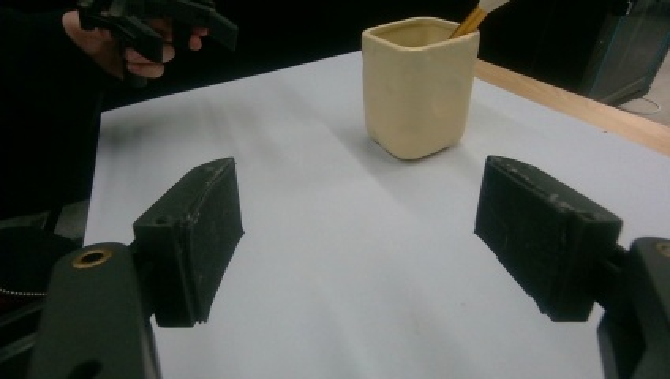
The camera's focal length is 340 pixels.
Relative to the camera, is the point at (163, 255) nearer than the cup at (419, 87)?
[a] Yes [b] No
a
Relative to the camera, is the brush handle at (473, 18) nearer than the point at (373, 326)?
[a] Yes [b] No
b
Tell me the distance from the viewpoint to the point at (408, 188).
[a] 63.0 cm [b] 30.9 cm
b
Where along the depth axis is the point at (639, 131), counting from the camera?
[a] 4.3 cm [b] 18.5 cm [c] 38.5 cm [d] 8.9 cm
c
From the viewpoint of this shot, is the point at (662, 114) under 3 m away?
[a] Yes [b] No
a
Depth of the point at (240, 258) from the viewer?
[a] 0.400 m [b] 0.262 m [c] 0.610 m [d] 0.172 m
b
